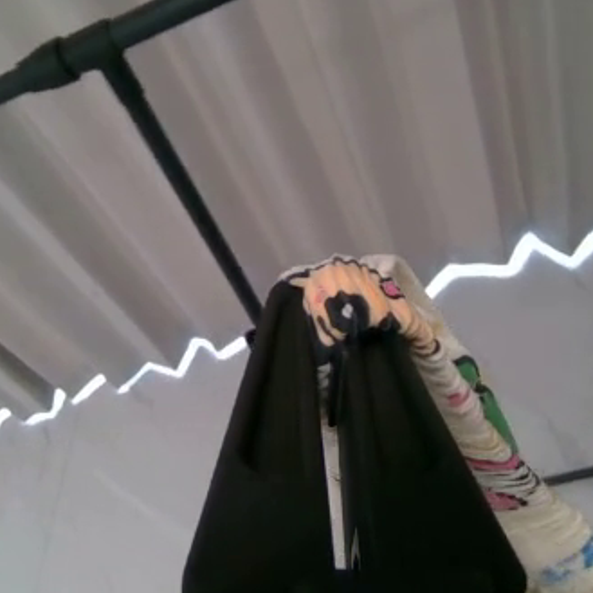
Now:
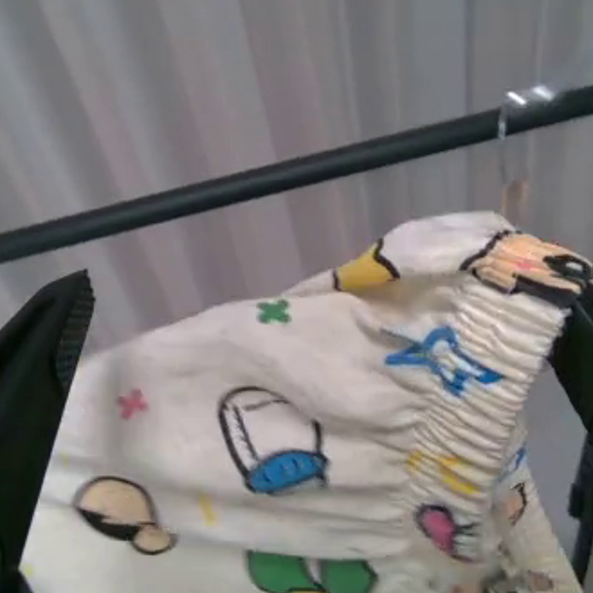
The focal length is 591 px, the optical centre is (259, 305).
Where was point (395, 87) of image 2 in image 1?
out of view
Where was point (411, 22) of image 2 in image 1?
out of view
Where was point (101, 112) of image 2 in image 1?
out of view
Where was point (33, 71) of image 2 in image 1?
out of view
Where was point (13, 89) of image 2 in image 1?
out of view
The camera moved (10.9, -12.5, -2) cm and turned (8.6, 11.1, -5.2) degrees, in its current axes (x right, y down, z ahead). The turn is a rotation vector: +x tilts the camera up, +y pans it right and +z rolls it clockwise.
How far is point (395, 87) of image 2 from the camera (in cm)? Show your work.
In image 1: out of view, so can't triangulate
Estimated depth: about 93.4 cm
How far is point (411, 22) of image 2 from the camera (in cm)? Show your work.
In image 1: out of view, so can't triangulate
Estimated depth: about 87.0 cm
